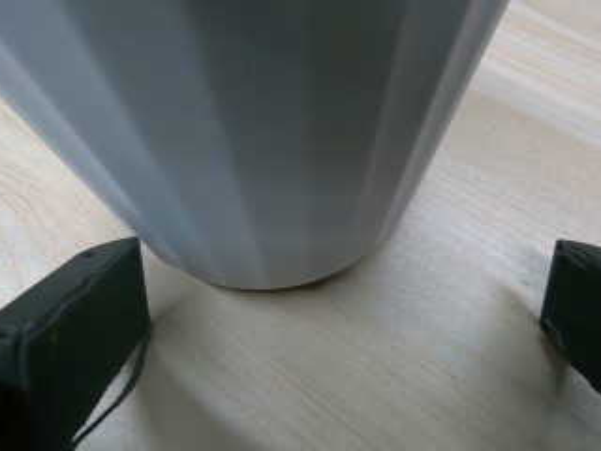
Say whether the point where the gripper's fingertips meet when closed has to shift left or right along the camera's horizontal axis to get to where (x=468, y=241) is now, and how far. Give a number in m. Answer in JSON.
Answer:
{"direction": "right", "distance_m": 0.034}

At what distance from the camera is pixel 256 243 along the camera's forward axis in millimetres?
76

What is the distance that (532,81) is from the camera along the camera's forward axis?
13.2 centimetres

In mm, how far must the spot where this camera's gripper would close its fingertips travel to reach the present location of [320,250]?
31

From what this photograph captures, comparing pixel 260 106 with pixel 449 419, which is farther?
pixel 449 419

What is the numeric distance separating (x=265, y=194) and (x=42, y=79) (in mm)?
31

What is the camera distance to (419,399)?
0.299 ft

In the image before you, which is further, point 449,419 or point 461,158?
point 461,158

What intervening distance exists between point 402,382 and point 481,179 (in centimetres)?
6.1

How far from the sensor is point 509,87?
13.1cm

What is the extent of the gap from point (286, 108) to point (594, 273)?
61mm

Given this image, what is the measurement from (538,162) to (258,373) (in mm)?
98

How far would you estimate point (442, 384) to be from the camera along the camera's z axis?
0.093 meters

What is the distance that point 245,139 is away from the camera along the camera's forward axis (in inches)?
2.06

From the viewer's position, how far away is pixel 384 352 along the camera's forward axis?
96 millimetres

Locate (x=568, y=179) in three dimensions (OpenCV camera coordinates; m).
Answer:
(0.077, -0.013, 0.115)

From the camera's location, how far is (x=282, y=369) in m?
0.095

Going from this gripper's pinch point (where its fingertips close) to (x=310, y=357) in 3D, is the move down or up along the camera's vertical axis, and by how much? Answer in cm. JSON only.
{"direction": "down", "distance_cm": 2.5}

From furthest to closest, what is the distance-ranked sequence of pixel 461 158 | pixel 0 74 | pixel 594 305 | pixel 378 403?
pixel 461 158
pixel 378 403
pixel 594 305
pixel 0 74

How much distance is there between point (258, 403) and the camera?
9.2 cm

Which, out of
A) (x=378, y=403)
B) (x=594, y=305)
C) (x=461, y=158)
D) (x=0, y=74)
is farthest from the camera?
(x=461, y=158)

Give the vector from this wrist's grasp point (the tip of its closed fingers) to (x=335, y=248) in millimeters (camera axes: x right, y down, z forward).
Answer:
(-4, -2, -28)

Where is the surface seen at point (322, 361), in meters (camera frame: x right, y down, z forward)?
(0.005, 0.032, 0.095)

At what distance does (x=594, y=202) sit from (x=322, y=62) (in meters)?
0.106

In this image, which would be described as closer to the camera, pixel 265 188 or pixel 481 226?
pixel 265 188

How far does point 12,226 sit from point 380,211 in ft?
0.330

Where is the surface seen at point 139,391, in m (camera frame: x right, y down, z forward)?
(-0.036, 0.038, 0.093)
